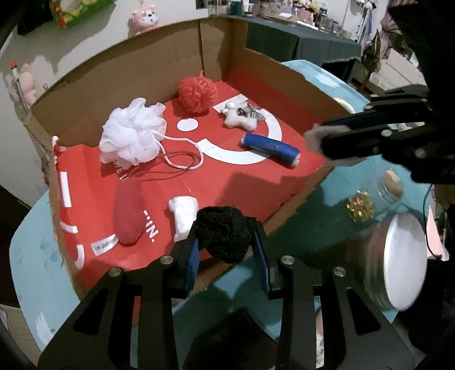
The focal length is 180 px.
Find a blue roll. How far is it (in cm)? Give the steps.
Location: (270, 148)
Opposite edges: (243, 135), (299, 159)
Apparent span = sqrt((299 - 243)^2 + (159 - 135)^2) = 61 px
Actual span ≈ 7.8 cm
Distance from the camera = focal length * actual span / apparent span = 180 * 7.8 / 61 = 23.0 cm
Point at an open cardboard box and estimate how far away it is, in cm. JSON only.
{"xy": [159, 60], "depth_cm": 20.6}
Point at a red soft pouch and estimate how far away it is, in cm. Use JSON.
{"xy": [128, 213], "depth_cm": 15.7}
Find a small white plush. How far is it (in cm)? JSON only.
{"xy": [239, 115], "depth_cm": 24.6}
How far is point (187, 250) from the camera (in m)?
0.085
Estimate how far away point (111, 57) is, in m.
0.153
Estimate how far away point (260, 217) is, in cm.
18.0
